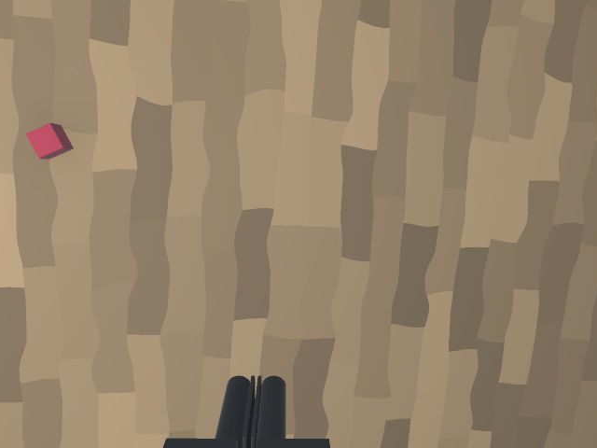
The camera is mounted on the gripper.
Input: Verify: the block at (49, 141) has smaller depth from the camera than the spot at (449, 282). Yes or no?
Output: yes
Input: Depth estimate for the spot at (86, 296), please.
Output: 14.8 in
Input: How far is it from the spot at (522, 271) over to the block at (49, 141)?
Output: 18.2 in
